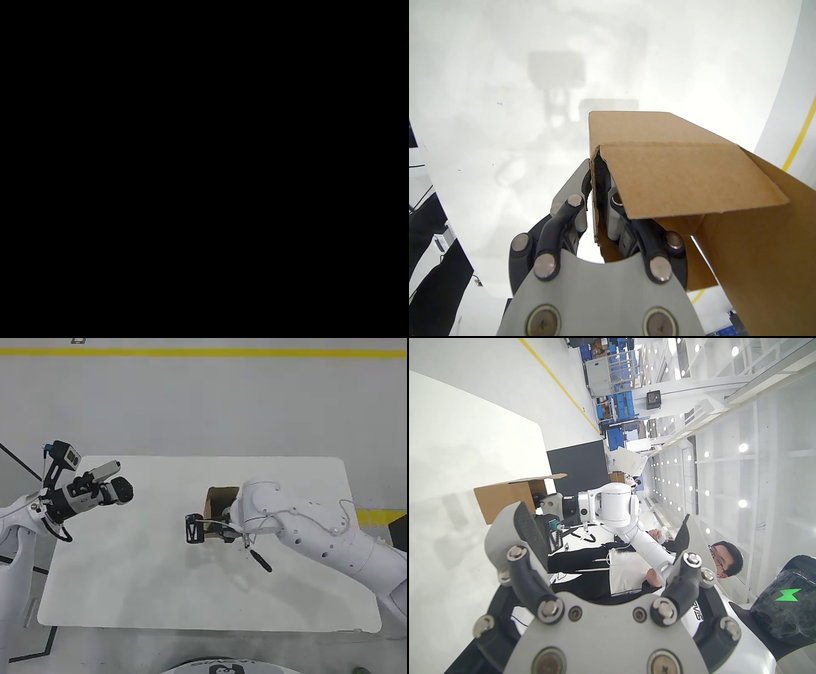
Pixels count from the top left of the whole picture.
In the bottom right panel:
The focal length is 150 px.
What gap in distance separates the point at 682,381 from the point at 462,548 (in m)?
6.691

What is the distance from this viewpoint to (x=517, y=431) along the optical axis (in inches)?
22.54

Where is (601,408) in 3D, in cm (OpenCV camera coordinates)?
(-24.6, -393.5, 589.5)

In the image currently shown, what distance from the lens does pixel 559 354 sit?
2.776m

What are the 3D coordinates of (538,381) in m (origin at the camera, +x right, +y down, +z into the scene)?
(-0.946, -1.728, 1.971)

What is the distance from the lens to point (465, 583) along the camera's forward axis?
32.8cm

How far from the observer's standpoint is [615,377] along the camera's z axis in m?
5.029

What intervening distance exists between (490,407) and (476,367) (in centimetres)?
118.5

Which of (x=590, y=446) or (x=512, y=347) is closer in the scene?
(x=590, y=446)

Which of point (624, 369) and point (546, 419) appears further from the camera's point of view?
point (624, 369)

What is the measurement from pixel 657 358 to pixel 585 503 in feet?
25.663

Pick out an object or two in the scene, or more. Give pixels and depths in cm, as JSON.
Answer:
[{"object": "carton", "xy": [504, 497], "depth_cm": 30.9}]

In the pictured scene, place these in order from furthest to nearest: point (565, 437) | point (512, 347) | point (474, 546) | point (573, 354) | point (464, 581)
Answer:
point (573, 354)
point (565, 437)
point (512, 347)
point (474, 546)
point (464, 581)

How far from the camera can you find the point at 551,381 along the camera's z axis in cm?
234.9

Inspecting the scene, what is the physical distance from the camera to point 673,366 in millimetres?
5066

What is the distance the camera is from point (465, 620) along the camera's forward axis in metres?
0.310

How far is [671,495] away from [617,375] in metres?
5.413

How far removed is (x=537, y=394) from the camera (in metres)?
1.923
